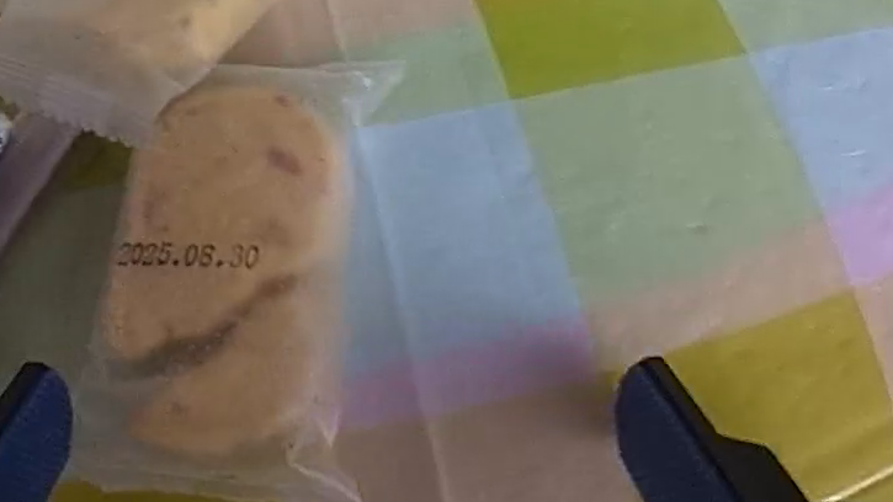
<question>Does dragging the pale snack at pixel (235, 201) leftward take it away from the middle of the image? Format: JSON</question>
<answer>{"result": "yes"}</answer>
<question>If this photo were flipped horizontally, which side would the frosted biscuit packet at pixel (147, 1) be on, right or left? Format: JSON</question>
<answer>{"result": "right"}</answer>
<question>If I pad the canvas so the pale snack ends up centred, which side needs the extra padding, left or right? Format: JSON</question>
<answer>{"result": "left"}</answer>
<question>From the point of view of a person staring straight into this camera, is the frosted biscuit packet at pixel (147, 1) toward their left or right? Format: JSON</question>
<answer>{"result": "right"}</answer>
